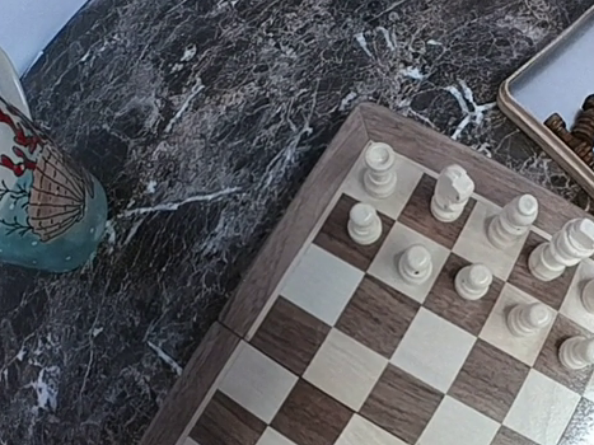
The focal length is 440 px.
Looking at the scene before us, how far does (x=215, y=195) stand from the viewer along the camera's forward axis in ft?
0.86

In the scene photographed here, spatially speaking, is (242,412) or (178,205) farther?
(178,205)

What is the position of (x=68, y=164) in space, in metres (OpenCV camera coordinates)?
(-0.138, -0.036, 0.238)

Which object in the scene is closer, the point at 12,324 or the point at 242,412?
the point at 242,412

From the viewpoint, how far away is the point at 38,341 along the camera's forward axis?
0.26m

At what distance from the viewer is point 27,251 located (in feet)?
0.72

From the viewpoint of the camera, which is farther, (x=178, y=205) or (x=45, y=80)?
(x=45, y=80)

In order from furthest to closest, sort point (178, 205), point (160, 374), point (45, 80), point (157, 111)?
1. point (45, 80)
2. point (157, 111)
3. point (178, 205)
4. point (160, 374)

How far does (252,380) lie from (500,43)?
260 millimetres

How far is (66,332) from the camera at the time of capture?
10.16 inches

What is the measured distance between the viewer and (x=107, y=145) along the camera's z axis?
11.71 inches

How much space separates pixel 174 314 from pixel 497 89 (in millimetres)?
242

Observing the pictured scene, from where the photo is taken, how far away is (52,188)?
21.8cm

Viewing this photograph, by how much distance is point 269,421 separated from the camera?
190 mm

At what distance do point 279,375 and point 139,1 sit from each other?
339 mm

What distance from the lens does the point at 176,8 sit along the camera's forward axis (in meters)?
0.33

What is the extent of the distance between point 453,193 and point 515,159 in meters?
0.09

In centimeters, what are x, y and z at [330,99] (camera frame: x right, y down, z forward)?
(2.0, -7.7, 26.8)

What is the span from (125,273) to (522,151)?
254mm

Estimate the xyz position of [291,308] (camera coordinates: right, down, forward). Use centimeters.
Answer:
(-0.3, 4.1, 20.6)

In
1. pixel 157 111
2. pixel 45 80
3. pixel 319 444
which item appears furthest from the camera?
pixel 45 80

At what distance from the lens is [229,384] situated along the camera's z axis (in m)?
0.20

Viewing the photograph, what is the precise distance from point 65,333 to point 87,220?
0.08 meters
